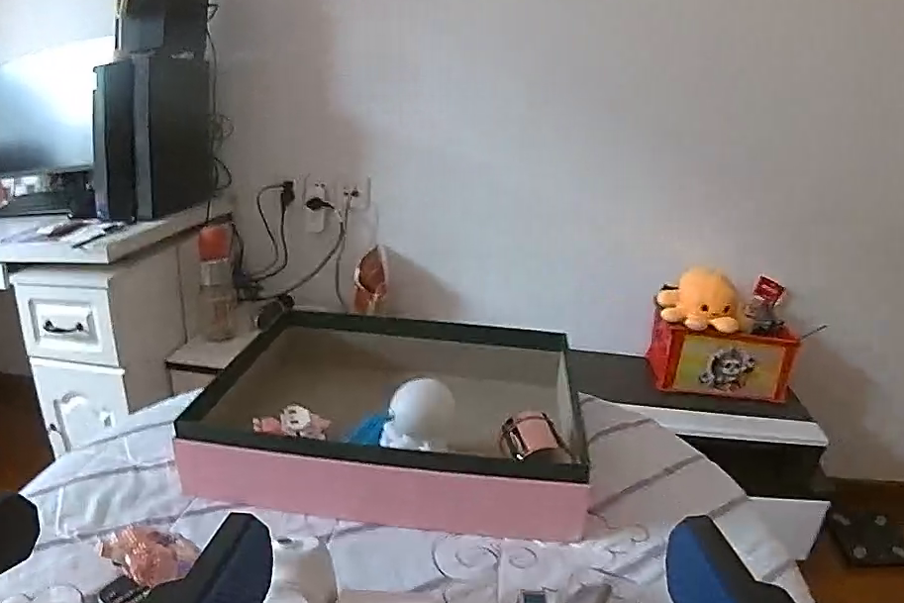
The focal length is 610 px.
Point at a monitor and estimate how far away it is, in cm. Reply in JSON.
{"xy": [40, 95], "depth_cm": 125.5}
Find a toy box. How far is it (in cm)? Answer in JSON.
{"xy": [711, 362], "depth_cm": 128.0}
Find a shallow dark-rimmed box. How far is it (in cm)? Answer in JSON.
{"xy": [326, 362], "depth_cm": 59.6}
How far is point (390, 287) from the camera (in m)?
1.520
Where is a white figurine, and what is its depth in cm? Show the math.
Position in the image: (419, 421)
Endpoints: (388, 408), (451, 421)
Apparent size = √((451 - 388)² + (421 - 408)²) = 64 px
Physical size ≈ 4.4 cm
Depth = focal length · physical size / apparent size = 610 · 4.4 / 64 = 41.9 cm
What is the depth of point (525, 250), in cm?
144.7
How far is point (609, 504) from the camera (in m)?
0.420
